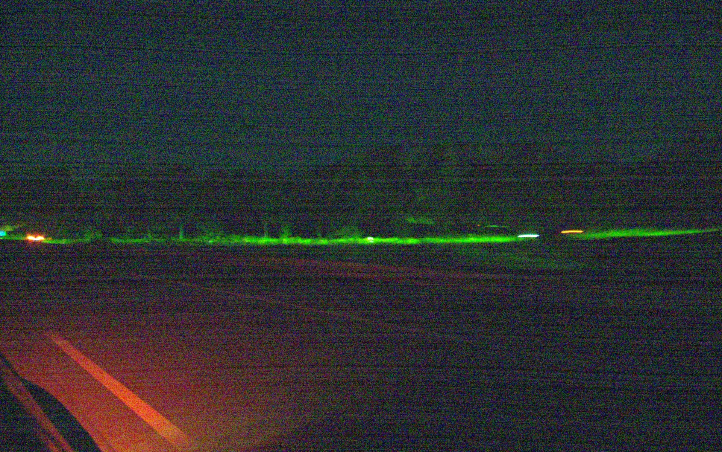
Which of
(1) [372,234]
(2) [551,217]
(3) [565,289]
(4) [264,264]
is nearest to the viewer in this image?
(3) [565,289]

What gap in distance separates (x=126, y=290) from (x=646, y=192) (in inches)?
3790

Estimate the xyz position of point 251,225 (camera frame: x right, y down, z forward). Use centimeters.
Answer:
(-2097, 4, 7567)

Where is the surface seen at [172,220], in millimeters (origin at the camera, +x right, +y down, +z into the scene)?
(-30211, -605, 61962)

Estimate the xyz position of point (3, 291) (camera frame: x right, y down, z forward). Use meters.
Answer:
(-8.98, 1.66, 9.58)

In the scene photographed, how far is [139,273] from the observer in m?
13.5

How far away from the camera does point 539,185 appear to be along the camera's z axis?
4653 cm

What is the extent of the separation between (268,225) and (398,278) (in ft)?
190

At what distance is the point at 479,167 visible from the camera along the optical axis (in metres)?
54.9

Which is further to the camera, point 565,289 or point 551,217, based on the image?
point 551,217

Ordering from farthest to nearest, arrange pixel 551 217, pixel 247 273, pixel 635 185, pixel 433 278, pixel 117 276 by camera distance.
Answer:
pixel 635 185, pixel 551 217, pixel 117 276, pixel 247 273, pixel 433 278

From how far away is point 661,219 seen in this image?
60.9m

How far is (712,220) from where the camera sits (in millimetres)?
58107

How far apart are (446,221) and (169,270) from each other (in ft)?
138

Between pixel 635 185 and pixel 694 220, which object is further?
pixel 635 185

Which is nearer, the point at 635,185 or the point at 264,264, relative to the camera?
the point at 264,264

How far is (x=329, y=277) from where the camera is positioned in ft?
30.5

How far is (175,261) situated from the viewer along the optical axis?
1478cm

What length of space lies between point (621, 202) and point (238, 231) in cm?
6215

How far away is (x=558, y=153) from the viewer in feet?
257

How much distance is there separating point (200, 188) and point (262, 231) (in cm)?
1354

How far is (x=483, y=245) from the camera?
1202 inches

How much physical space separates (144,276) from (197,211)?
192 feet
